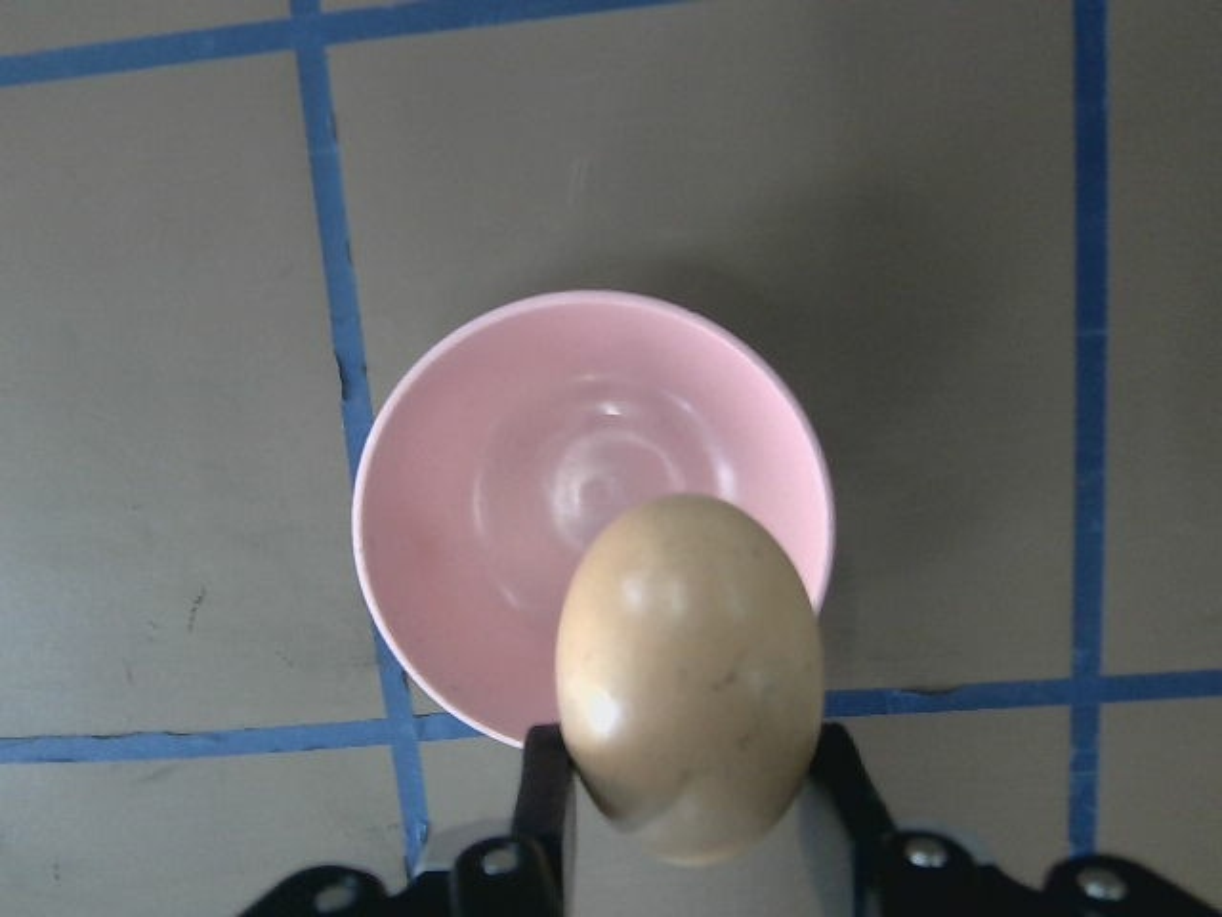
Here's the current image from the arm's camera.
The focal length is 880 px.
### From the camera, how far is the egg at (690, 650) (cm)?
~13.9 cm

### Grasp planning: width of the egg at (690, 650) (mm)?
~45 mm

